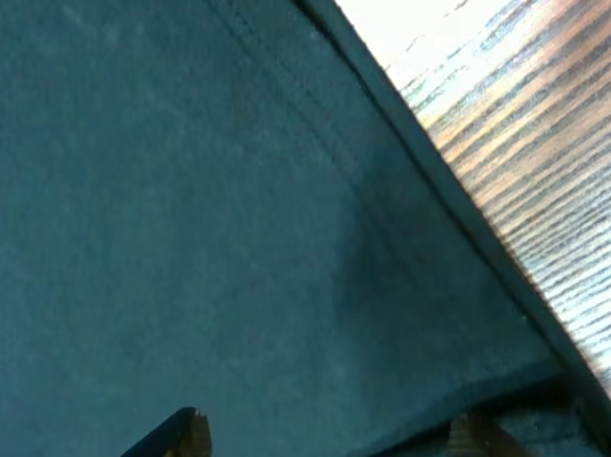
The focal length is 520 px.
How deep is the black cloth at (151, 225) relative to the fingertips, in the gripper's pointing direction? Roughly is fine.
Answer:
Roughly 8 cm ahead of the tips.
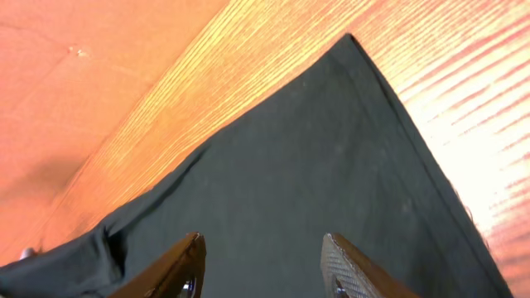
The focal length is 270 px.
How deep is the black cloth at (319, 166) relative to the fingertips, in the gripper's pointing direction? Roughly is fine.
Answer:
Roughly 14 cm ahead of the tips.
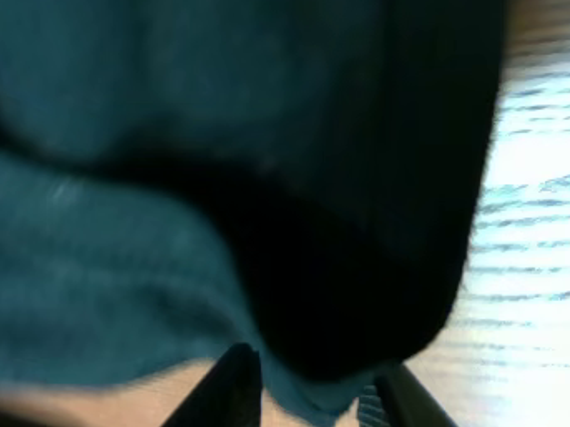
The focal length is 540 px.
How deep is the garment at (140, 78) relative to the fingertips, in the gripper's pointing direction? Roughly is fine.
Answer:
Roughly 6 cm ahead of the tips.
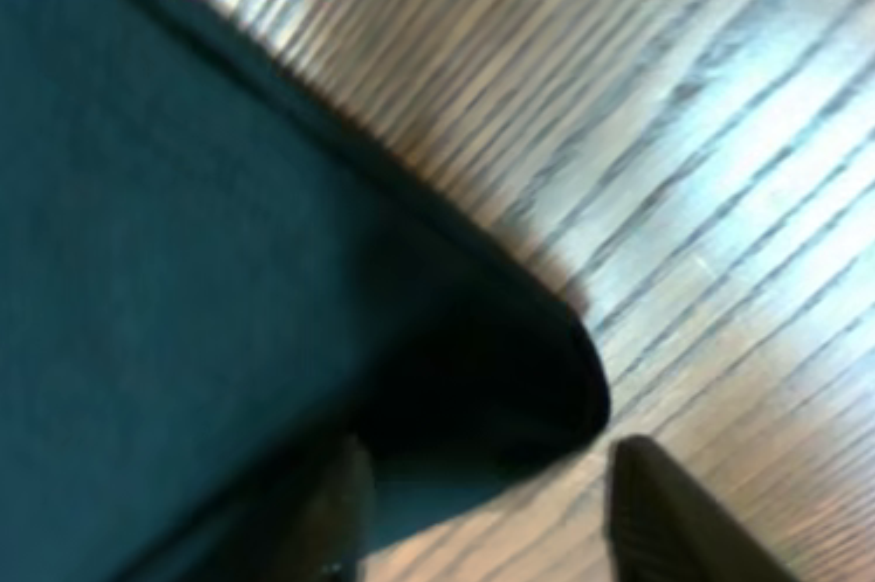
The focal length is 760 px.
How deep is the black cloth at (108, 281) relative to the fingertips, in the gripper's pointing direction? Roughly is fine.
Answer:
Roughly 5 cm ahead of the tips.
